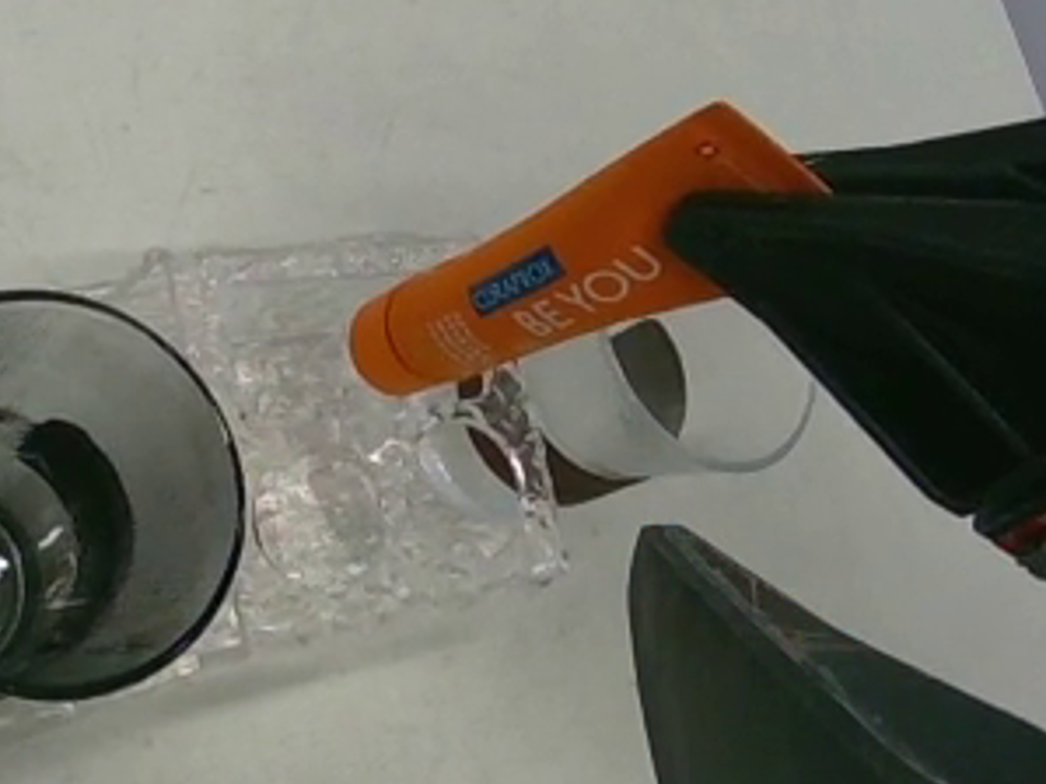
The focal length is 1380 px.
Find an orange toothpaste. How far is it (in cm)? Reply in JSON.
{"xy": [585, 267], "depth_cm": 29.1}
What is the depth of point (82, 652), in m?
0.288
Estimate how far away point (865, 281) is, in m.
0.252
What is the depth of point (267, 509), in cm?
41.7
